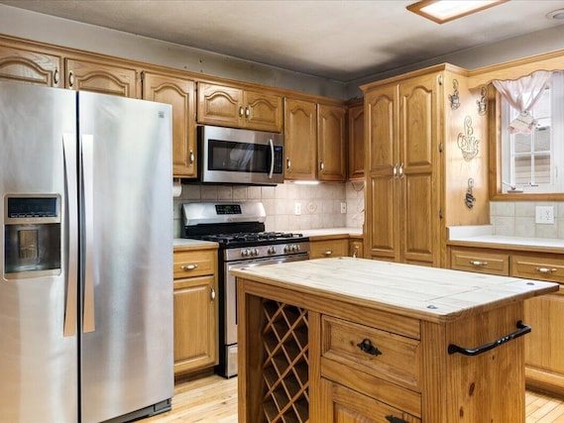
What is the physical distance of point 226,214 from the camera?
3806mm

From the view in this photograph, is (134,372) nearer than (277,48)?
Yes

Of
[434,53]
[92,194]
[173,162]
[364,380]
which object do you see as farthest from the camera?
[434,53]

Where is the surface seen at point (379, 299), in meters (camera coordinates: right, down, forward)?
(0.30, 0.28, 1.40)

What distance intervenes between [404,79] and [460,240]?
1.33 meters

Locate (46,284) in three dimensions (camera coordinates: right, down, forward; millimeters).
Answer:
(-1158, 360, 2241)

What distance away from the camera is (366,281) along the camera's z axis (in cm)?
169

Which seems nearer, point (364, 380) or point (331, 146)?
point (364, 380)

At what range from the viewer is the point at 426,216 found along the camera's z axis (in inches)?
134

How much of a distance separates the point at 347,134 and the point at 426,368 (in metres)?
3.38

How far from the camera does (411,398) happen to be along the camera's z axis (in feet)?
4.36

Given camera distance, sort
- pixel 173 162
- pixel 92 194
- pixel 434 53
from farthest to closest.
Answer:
pixel 434 53
pixel 173 162
pixel 92 194

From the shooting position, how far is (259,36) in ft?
11.3

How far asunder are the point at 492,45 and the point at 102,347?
11.7 feet

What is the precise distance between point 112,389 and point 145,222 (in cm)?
92

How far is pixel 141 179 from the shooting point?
101 inches

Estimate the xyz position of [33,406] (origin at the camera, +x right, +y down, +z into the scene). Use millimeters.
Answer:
(-1211, 951, 2225)

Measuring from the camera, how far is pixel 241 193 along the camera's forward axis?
157 inches

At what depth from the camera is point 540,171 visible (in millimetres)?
3355

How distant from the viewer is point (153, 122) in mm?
2633

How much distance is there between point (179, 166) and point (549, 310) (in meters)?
2.63

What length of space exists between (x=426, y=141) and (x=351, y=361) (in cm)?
232

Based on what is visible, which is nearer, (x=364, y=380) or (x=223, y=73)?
(x=364, y=380)
